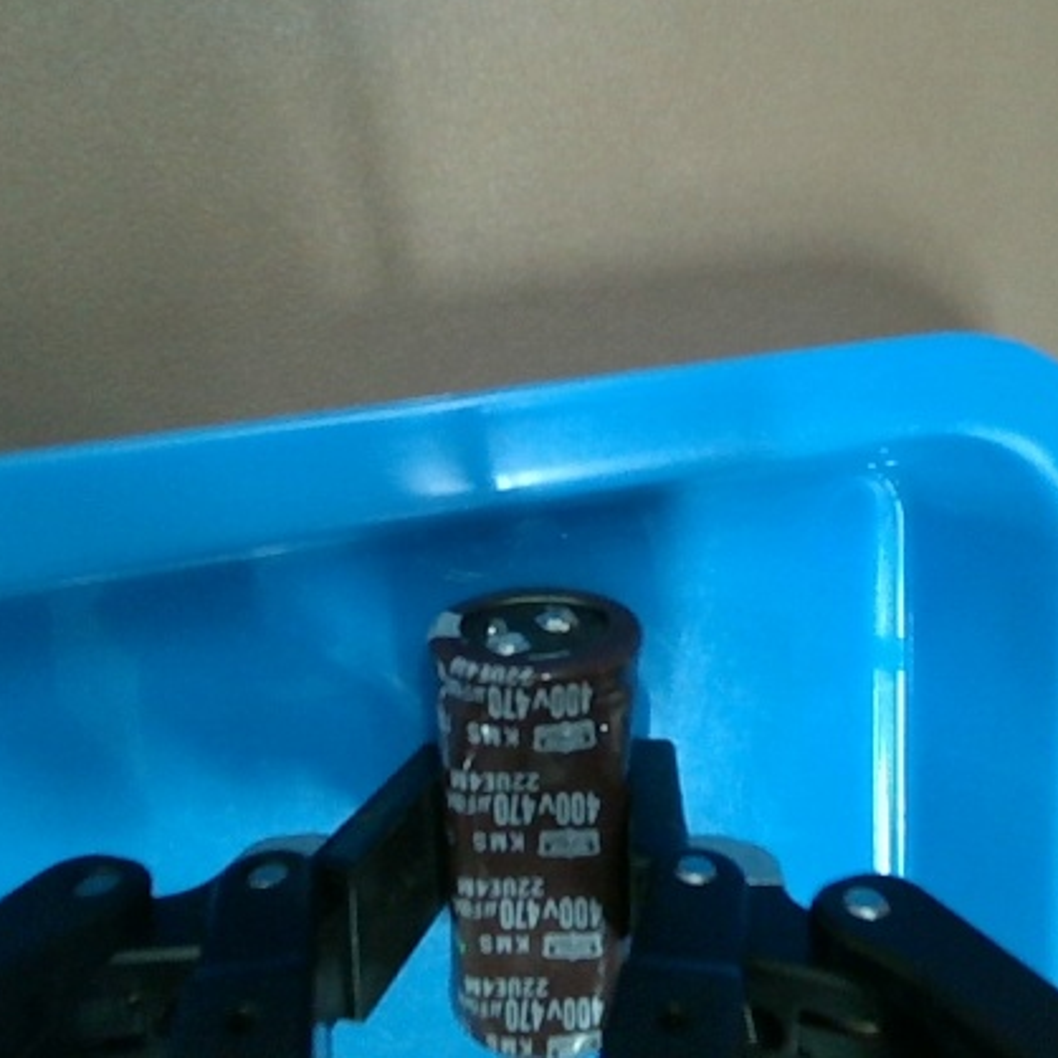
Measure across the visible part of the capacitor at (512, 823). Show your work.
Physical span ≈ 2.4 cm
Edge pixels: (449, 823), (626, 823)
Span in the image = 626 - 449 = 177 px
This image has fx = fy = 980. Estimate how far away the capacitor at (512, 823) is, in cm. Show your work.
Depth = focal length × physical span / span in the image = 980 × 2.4 / 177 = 13.3 cm
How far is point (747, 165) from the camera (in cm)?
14.8
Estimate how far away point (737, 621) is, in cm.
16.3
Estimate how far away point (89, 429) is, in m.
0.132
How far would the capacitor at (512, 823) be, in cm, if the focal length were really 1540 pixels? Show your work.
Depth = focal length × physical span / span in the image = 1540 × 2.4 / 177 = 20.9 cm
